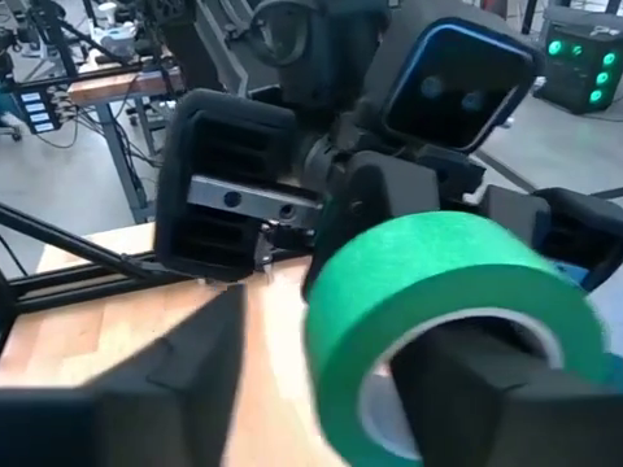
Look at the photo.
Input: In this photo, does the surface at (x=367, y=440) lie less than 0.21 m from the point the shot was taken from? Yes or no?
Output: yes
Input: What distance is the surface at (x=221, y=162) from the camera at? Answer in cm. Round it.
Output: 15
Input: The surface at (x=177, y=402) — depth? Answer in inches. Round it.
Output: 2
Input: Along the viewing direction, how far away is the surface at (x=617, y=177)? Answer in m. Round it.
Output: 2.38
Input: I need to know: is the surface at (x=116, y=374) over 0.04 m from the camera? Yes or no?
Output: yes
